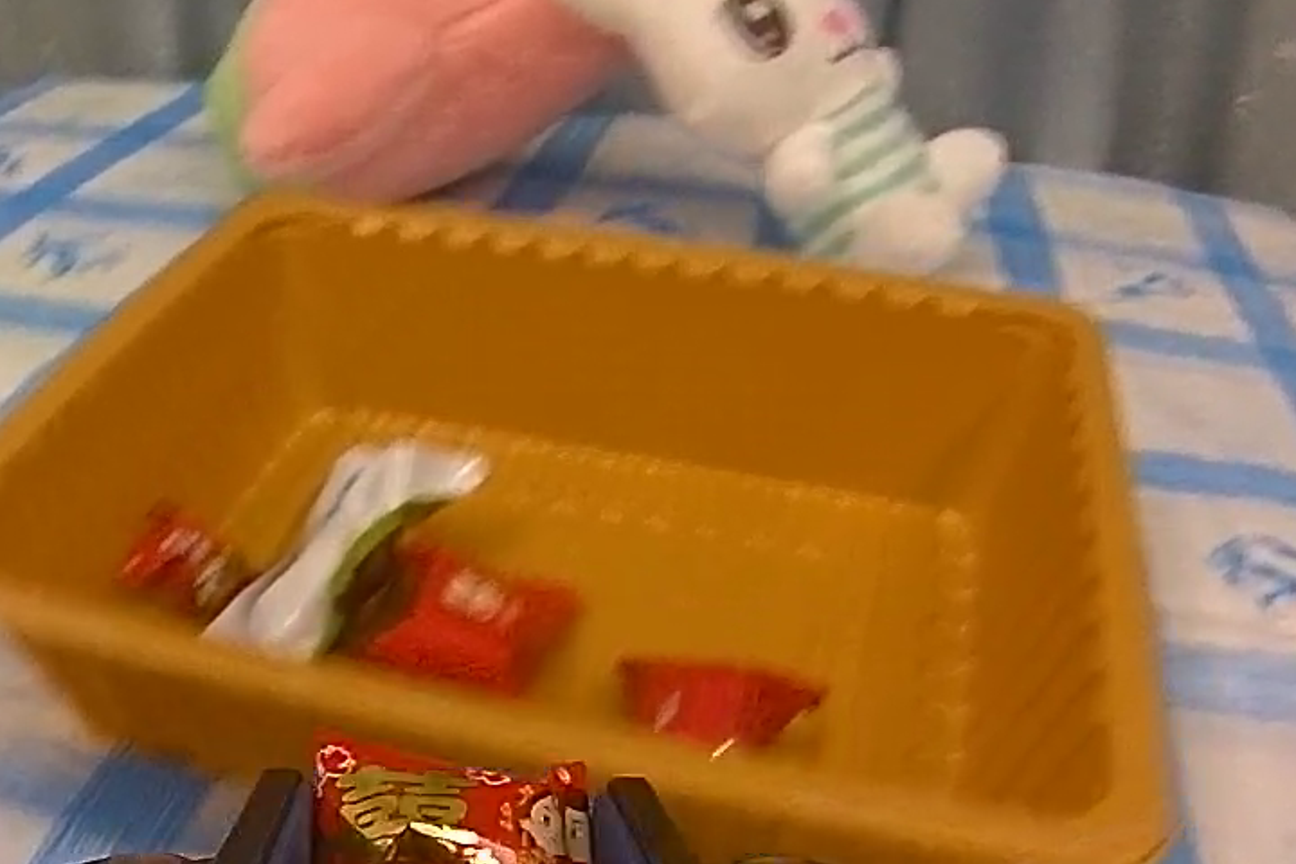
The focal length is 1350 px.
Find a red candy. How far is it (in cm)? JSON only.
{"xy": [731, 706], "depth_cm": 29.5}
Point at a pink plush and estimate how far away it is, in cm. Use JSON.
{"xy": [413, 49], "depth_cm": 53.1}
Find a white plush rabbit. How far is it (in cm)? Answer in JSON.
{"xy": [751, 40], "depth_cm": 47.9}
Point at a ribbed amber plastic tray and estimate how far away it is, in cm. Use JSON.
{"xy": [821, 470], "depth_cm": 40.0}
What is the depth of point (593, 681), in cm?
33.7
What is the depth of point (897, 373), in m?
0.382
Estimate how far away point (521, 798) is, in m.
0.136
